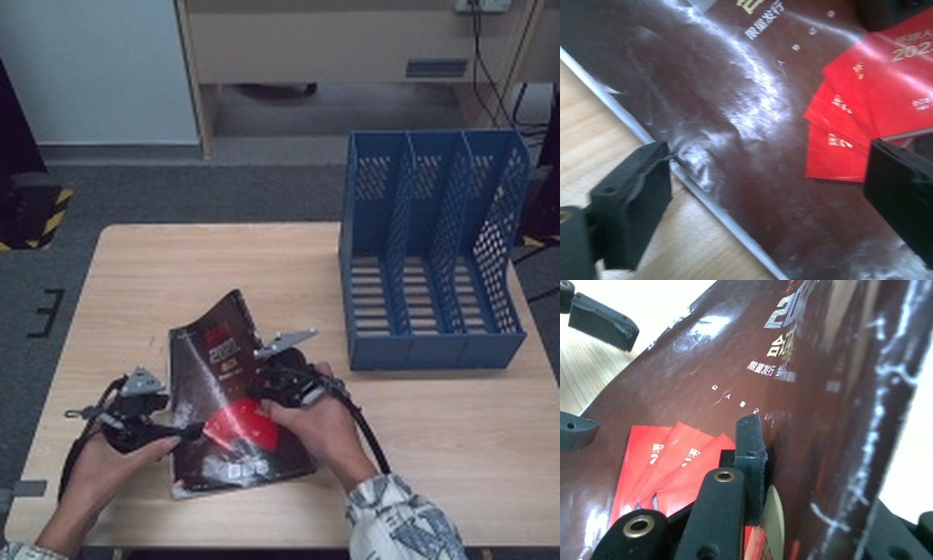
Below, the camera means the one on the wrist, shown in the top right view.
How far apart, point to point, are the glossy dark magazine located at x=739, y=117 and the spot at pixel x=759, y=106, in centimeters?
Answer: 1.2 centimeters.
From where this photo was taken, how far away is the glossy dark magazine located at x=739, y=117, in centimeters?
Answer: 11.7 centimeters.
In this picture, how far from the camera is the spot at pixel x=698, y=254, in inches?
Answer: 4.3 inches.
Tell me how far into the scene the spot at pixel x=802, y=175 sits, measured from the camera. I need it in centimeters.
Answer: 12.6 centimeters.
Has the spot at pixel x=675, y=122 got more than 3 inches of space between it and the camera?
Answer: Yes.
